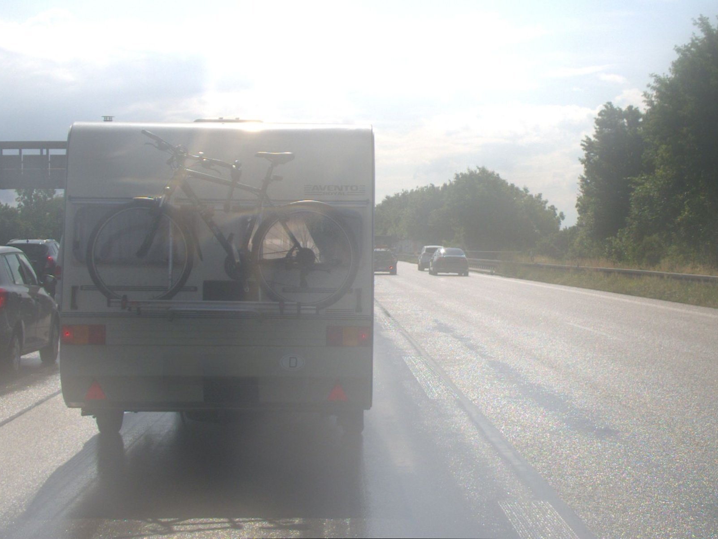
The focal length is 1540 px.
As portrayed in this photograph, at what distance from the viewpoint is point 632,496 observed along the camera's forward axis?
31.0ft

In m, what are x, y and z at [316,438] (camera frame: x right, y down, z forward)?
(-0.29, 1.13, 10.35)

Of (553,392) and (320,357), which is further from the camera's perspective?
(553,392)

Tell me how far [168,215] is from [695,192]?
55.8m

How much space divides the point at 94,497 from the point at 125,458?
0.36 metres

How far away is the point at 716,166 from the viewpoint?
5246cm

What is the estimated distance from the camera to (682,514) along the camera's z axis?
873cm

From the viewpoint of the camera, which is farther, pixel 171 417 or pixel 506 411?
pixel 506 411

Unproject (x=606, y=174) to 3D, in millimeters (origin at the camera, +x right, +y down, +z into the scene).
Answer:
(12552, -4782, 77907)

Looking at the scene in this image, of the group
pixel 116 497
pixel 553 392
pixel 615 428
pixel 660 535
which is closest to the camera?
pixel 660 535

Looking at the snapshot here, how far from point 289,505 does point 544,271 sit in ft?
223

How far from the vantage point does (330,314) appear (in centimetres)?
1007

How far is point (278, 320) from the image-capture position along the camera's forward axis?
1020 centimetres

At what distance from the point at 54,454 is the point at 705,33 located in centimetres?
4883

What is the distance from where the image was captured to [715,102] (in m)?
53.0

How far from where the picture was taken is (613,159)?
7783 cm

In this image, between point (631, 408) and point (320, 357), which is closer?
point (320, 357)

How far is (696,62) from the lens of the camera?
54108 mm

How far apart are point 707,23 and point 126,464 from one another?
47.3m

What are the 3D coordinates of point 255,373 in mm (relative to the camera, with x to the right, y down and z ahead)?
(-695, 698, 10346)

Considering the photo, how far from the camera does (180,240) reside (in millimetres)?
10180

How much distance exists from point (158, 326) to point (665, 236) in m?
54.1

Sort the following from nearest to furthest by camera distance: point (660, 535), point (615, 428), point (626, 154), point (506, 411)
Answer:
1. point (660, 535)
2. point (615, 428)
3. point (506, 411)
4. point (626, 154)
